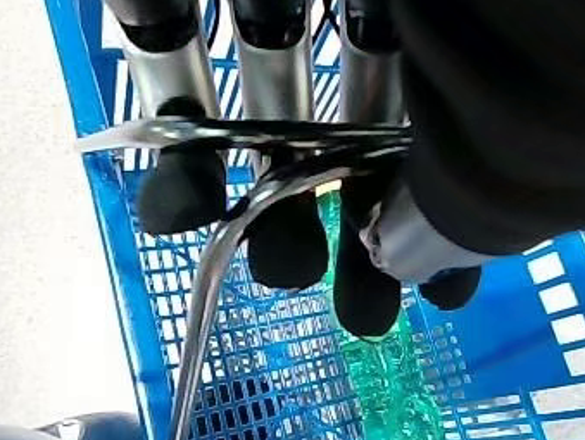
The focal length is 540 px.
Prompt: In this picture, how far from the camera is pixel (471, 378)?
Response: 442 mm.

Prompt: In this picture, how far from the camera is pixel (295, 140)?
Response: 129 mm.

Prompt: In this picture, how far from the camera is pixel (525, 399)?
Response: 401 mm.

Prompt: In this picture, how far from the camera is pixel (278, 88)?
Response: 143 mm.

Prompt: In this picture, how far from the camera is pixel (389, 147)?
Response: 125 mm.

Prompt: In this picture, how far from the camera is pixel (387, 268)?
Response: 122 mm.

